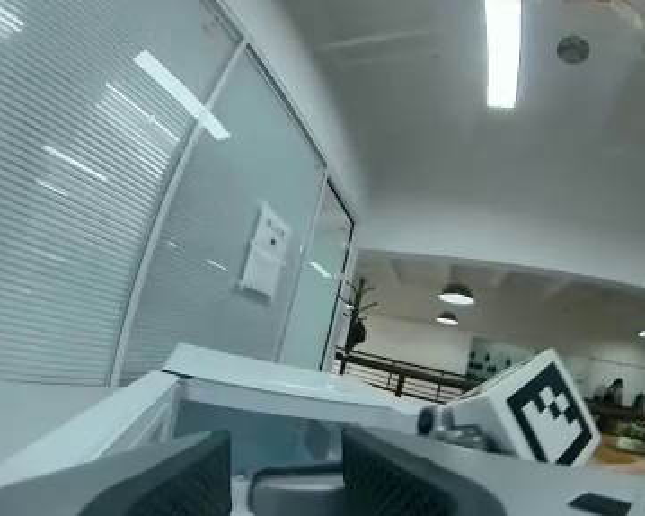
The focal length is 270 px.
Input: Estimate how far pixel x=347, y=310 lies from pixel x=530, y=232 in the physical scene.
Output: 1.88 metres
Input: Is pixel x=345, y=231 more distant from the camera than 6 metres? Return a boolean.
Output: false
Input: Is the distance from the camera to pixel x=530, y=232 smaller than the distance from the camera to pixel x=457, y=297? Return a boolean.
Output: true
